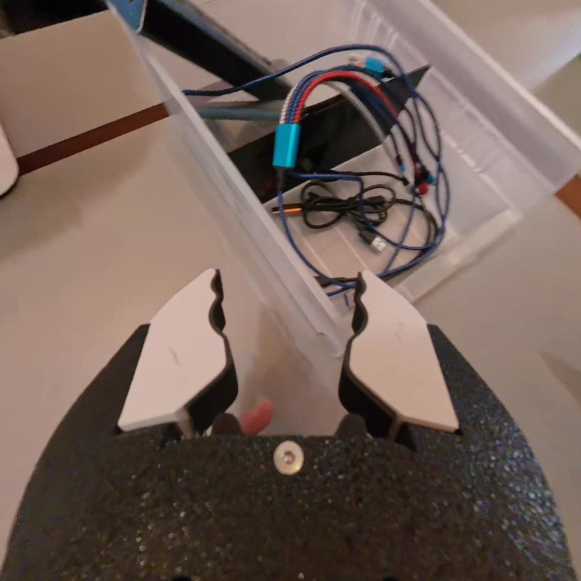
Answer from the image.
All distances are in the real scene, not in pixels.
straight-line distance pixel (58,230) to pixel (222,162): 187 mm
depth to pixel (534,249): 259 mm
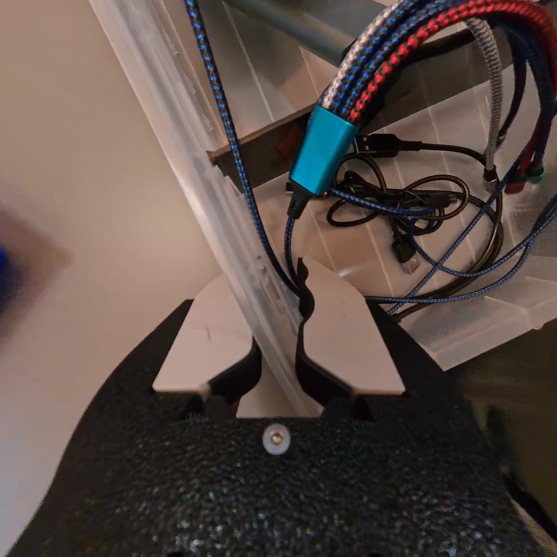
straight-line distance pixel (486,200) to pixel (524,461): 200 mm
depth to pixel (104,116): 147 mm
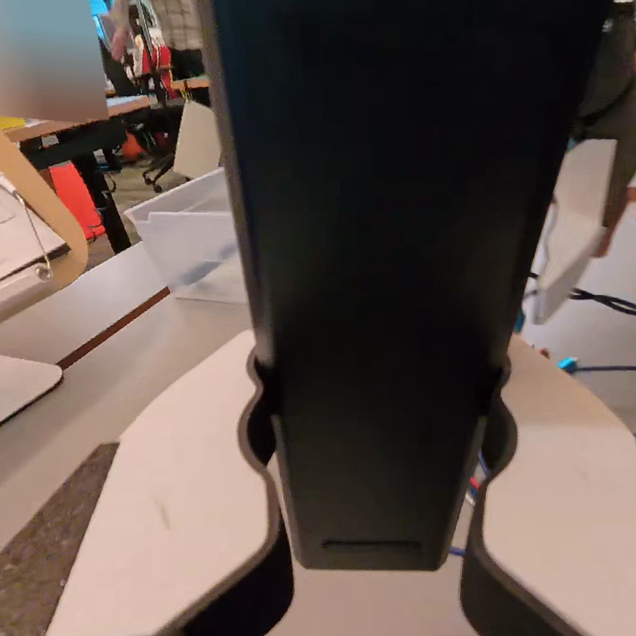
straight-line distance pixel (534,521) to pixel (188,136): 3768 mm
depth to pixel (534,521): 70 mm
